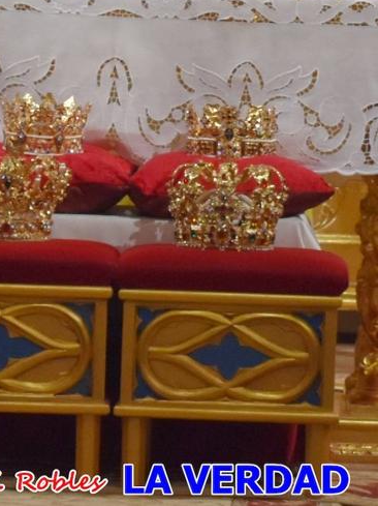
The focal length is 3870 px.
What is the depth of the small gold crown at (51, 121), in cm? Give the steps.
Edge pixels: (2, 119), (87, 119)
True span ~ 16.0 cm
Span in the image = 87 - 2 = 85 px
Distance = focal length * true span / span in the image = 3870 * 16.0 / 85 = 728.5 cm
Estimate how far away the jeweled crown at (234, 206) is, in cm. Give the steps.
Edge pixels: (167, 196), (287, 196)
True span ~ 22.5 cm
Span in the image = 287 - 167 = 120 px
Distance = focal length * true span / span in the image = 3870 * 22.5 / 120 = 725.6 cm
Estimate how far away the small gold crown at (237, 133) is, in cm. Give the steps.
Edge pixels: (188, 128), (277, 133)
True span ~ 17.2 cm
Span in the image = sqrt((277 - 188)**2 + (133 - 128)**2) = 89 px
Distance = focal length * true span / span in the image = 3870 * 17.2 / 89 = 747.9 cm
